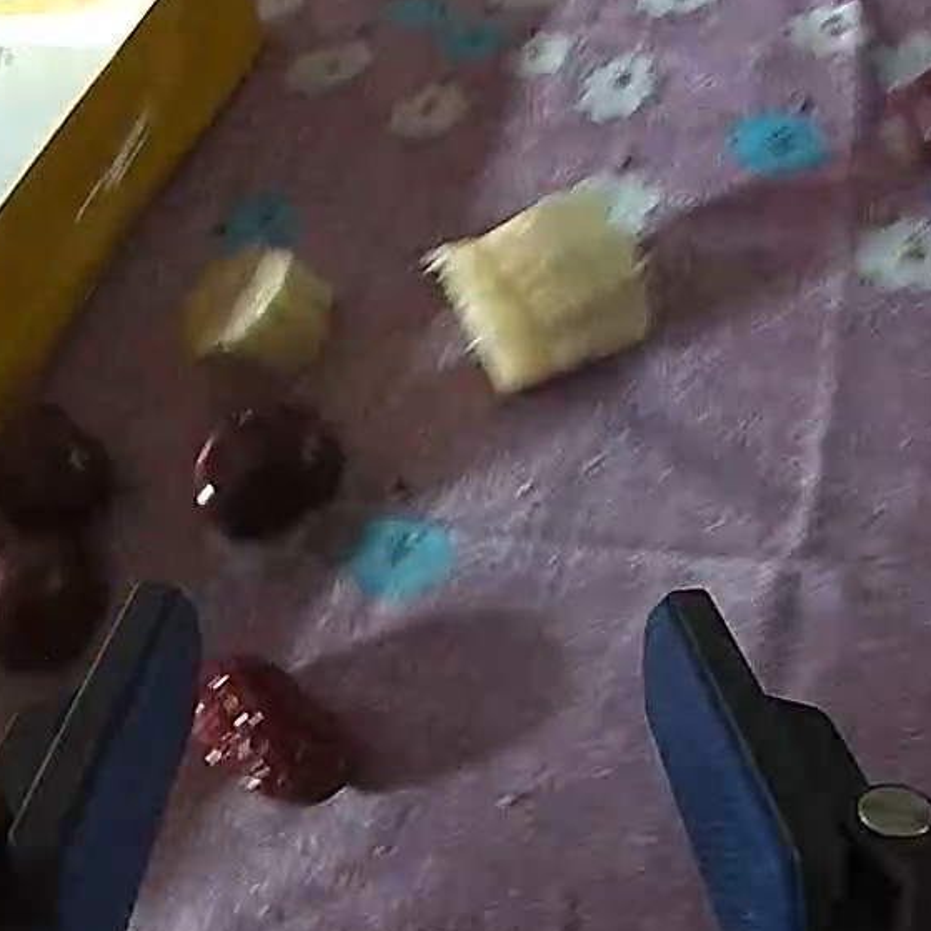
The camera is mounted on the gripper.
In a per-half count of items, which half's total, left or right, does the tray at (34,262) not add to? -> right
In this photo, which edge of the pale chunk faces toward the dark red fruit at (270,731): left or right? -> left
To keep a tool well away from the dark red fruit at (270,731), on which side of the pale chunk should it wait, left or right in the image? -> right
